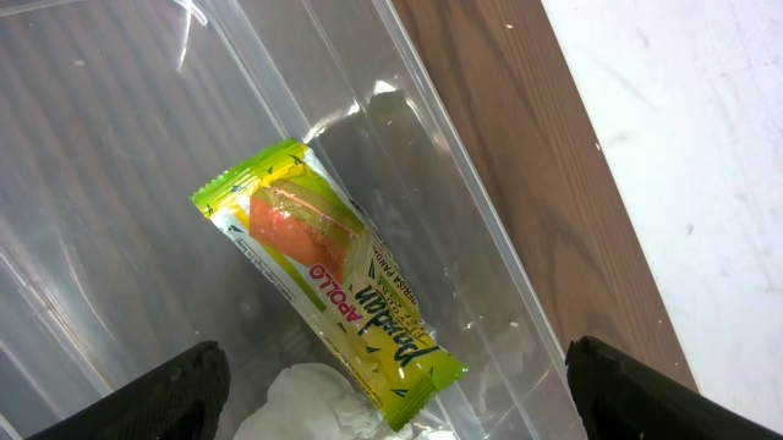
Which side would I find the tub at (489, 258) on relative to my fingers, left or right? From what I can see, right.
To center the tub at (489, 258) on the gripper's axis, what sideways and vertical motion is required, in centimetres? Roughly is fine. Shift 6 cm right and 7 cm down.
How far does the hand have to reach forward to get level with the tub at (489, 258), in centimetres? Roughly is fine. Estimated 16 cm.
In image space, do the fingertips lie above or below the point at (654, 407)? In the picture, the fingertips are above the point at (654, 407).
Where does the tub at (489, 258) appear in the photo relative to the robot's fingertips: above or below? The tub at (489, 258) appears above the robot's fingertips in the photo.
